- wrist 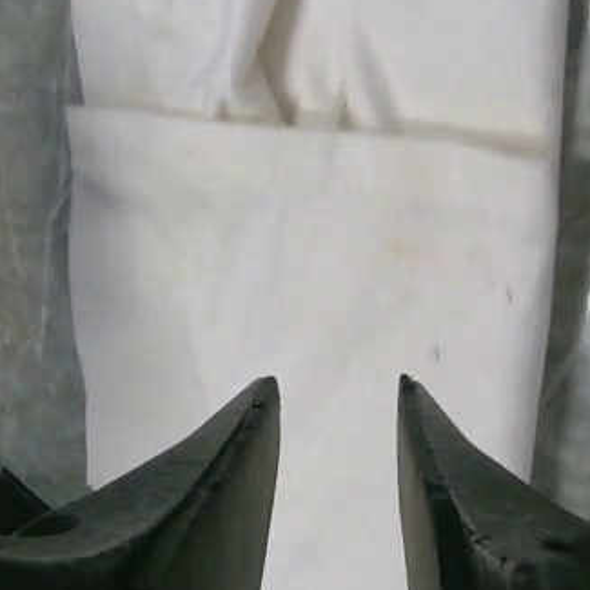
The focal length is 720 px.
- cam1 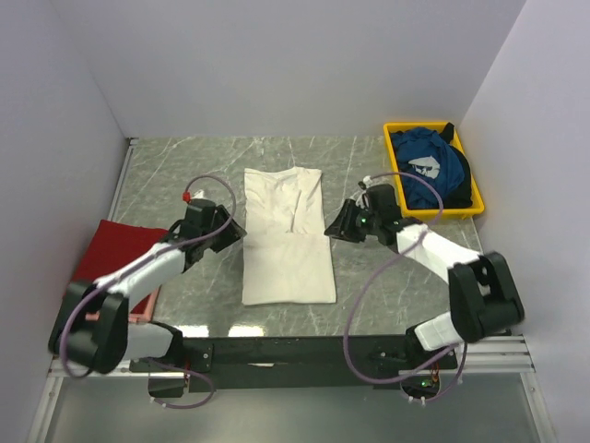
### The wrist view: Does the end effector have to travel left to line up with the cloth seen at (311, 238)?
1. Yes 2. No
1

